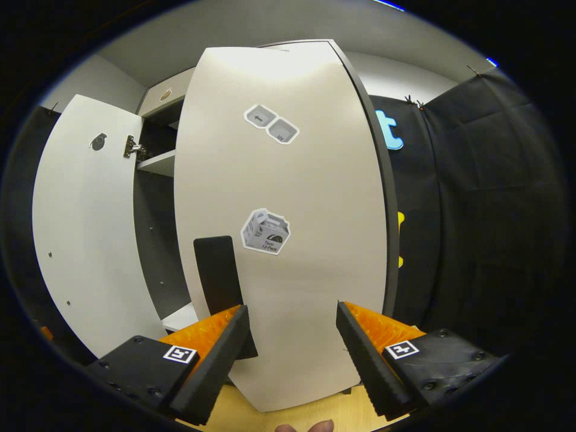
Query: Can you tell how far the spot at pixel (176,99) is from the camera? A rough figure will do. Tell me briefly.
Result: The spot at pixel (176,99) is at a depth of 0.30 m.
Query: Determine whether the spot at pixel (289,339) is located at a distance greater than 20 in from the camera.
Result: no
